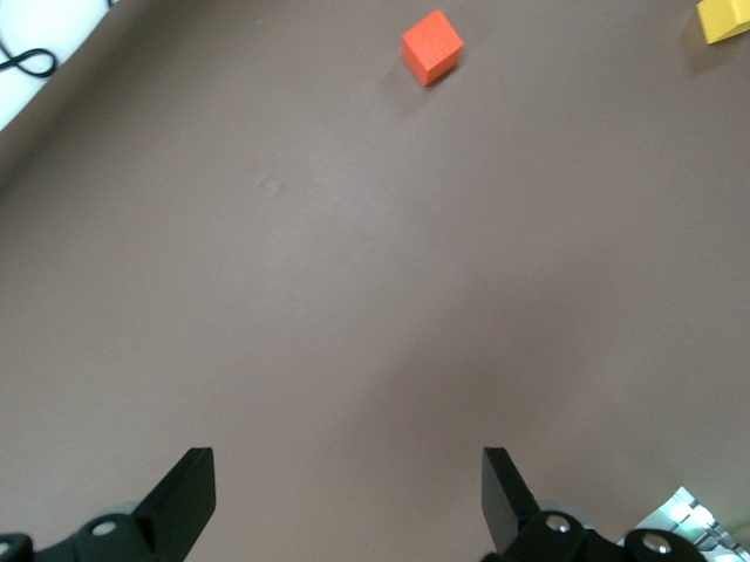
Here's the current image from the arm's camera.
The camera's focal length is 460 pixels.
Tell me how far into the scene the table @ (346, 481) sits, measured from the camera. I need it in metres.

0.583 metres

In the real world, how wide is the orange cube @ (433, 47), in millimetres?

63 millimetres

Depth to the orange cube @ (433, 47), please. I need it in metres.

0.498 metres

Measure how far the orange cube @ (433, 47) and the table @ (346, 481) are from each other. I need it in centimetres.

53.3 centimetres

